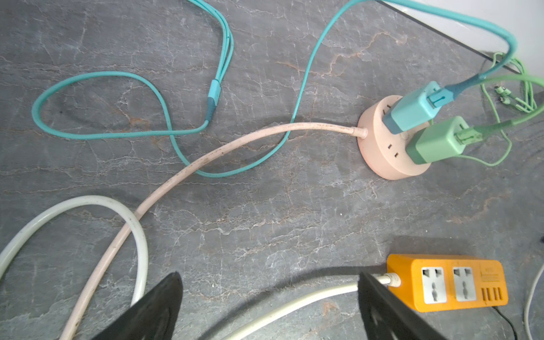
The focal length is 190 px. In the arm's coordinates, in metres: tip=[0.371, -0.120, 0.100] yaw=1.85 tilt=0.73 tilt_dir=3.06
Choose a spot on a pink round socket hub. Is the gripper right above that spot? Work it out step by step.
Pink round socket hub: at (382, 148)
Going straight down, the gripper lands at: (238, 250)
Gap right in the image ≈ 0.163 m
Gap up in the image ≈ 0.104 m
Image right, in the arm's axes = (cos(yaw), sin(yaw)) = (cos(1.85), sin(1.85)) = (-0.276, 0.961)
Image up, in the arm's axes = (-sin(yaw), cos(yaw)) = (-0.961, -0.276)
Move = gap right × image right + gap up × image up = 0.163 × (-0.276, 0.961) + 0.104 × (-0.961, -0.276) = (-0.145, 0.128) m
Target = tip + move = (0.371, -0.120) + (-0.145, 0.128) = (0.226, 0.008) m
Length of the move = √((-0.145)² + 0.128²) = 0.193 m
Lined up (within 0.02 m)? 0.193 ≥ 0.02, so no
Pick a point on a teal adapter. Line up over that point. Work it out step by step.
Teal adapter: at (412, 111)
Going straight down, the gripper lands at: (238, 250)
Gap right in the image ≈ 0.169 m
Gap up in the image ≈ 0.130 m
Image right, in the arm's axes = (cos(yaw), sin(yaw)) = (cos(1.85), sin(1.85)) = (-0.276, 0.961)
Image up, in the arm's axes = (-sin(yaw), cos(yaw)) = (-0.961, -0.276)
Move = gap right × image right + gap up × image up = 0.169 × (-0.276, 0.961) + 0.130 × (-0.961, -0.276) = (-0.172, 0.127) m
Target = tip + move = (0.371, -0.120) + (-0.172, 0.127) = (0.199, 0.007) m
Length of the move = √((-0.172)² + 0.127²) = 0.214 m
Already lined up (within 0.02 m)? 0.214 ≥ 0.02, so no
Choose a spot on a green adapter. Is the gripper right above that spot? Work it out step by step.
Green adapter: at (435, 144)
Going straight down, the gripper lands at: (238, 250)
Gap right in the image ≈ 0.198 m
Gap up in the image ≈ 0.100 m
Image right, in the arm's axes = (cos(yaw), sin(yaw)) = (cos(1.85), sin(1.85)) = (-0.276, 0.961)
Image up, in the arm's axes = (-sin(yaw), cos(yaw)) = (-0.961, -0.276)
Move = gap right × image right + gap up × image up = 0.198 × (-0.276, 0.961) + 0.100 × (-0.961, -0.276) = (-0.151, 0.163) m
Target = tip + move = (0.371, -0.120) + (-0.151, 0.163) = (0.220, 0.043) m
Length of the move = √((-0.151)² + 0.163²) = 0.222 m
Lined up (within 0.02 m)? 0.222 ≥ 0.02, so no
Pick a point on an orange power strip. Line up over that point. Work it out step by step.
Orange power strip: at (444, 282)
Going straight down, the gripper lands at: (238, 250)
Gap right in the image ≈ 0.228 m
Gap up in the image ≈ -0.038 m
Image right, in the arm's axes = (cos(yaw), sin(yaw)) = (cos(1.85), sin(1.85)) = (-0.276, 0.961)
Image up, in the arm's axes = (-sin(yaw), cos(yaw)) = (-0.961, -0.276)
Move = gap right × image right + gap up × image up = 0.228 × (-0.276, 0.961) + (-0.038) × (-0.961, -0.276) = (-0.026, 0.230) m
Target = tip + move = (0.371, -0.120) + (-0.026, 0.230) = (0.345, 0.110) m
Length of the move = √((-0.026)² + 0.230²) = 0.231 m
Already lined up (within 0.02 m)? 0.231 ≥ 0.02, so no
